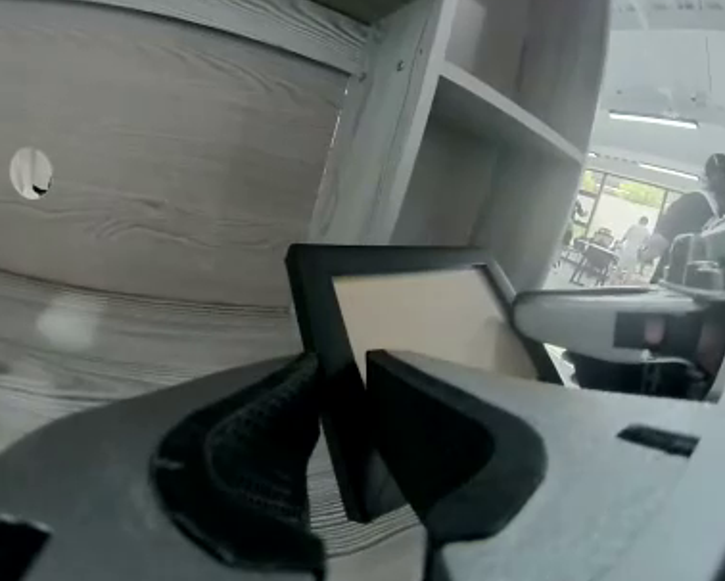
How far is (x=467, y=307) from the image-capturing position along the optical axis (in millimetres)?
153

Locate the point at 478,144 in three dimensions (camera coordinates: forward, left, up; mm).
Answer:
(354, -166, 195)

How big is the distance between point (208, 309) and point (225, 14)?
0.964 ft

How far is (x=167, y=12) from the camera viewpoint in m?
0.134

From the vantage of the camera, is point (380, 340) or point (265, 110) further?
point (265, 110)

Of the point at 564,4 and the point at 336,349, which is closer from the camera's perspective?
the point at 336,349

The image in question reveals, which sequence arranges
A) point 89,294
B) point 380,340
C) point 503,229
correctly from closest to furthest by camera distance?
point 380,340 < point 89,294 < point 503,229

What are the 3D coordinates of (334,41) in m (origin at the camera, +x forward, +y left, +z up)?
(0.202, 0.023, 0.229)

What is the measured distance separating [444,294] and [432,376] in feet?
0.220

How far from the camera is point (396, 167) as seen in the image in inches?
6.99

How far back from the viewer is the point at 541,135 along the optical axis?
0.221 meters

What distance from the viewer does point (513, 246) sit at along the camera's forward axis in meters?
0.372

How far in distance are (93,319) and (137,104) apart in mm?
202

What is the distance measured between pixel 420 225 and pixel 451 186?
0.069 metres

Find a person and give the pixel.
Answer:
[712,196]

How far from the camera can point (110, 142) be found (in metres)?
0.182

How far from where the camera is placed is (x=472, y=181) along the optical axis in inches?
15.04

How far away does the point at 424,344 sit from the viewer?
13.7 centimetres
